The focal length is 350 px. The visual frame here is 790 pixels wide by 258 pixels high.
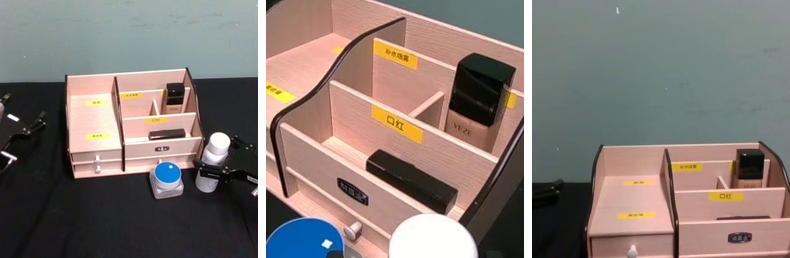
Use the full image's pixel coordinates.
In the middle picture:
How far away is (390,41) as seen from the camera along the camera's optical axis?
35.4 cm

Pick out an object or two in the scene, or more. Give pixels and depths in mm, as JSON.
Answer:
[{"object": "blue lid", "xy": [302, 250], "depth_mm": 225}]

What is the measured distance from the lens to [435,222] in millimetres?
139

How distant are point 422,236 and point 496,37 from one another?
406 millimetres

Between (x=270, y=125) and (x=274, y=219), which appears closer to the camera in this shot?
(x=270, y=125)

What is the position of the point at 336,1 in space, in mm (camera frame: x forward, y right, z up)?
(410, -68, 147)

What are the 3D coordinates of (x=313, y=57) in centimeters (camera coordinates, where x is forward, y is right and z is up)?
(38.4, -8.9, 7.7)

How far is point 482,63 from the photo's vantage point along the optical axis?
0.254 meters

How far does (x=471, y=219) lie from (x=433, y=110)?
0.122 metres

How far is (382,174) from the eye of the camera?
0.918 ft

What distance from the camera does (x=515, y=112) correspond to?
0.272 meters

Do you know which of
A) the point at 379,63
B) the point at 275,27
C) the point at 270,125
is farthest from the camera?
the point at 275,27

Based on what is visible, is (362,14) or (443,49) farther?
(362,14)

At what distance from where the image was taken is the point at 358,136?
1.022ft

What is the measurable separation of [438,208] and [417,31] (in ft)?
0.622

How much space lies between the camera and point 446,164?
10.22 inches

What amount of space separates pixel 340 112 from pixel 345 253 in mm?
125

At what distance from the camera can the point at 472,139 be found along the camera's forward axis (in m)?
0.273
